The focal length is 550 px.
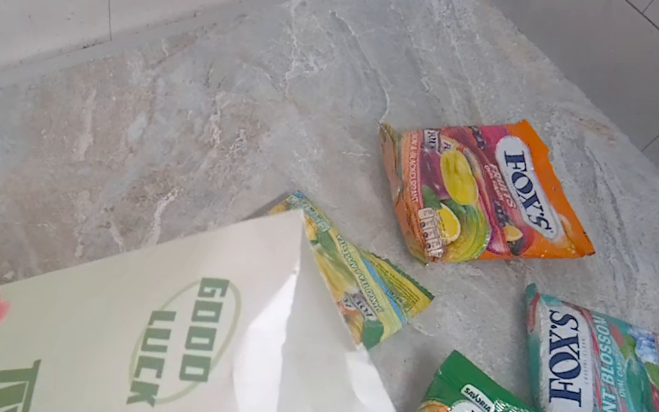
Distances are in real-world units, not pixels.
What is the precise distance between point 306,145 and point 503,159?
171mm

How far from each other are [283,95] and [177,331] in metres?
0.449

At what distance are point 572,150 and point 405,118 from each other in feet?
0.552

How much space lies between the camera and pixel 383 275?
0.446 meters

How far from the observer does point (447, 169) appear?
502mm

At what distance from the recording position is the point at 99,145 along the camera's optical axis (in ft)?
1.486

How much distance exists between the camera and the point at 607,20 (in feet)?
2.396

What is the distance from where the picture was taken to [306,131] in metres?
0.536

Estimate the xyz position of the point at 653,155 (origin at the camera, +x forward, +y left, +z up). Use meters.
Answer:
(0.720, -0.335, 0.036)

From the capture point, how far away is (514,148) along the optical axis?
560mm

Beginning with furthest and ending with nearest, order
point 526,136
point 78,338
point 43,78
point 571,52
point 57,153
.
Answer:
point 571,52 → point 526,136 → point 43,78 → point 57,153 → point 78,338

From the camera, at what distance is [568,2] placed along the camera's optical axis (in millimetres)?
757

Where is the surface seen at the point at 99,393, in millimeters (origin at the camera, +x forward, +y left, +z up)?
(115, 53, -40)

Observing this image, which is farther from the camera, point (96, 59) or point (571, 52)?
point (571, 52)

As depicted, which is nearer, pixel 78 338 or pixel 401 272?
pixel 78 338

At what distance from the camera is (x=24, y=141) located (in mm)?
432

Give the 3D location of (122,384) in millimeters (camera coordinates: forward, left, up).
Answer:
(114, 47, -37)

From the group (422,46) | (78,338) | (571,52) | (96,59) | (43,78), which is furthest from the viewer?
(571,52)

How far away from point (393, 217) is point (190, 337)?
0.398 meters

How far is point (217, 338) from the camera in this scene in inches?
4.51

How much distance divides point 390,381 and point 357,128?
236mm

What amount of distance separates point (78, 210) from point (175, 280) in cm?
31.7

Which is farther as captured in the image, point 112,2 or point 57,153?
point 112,2
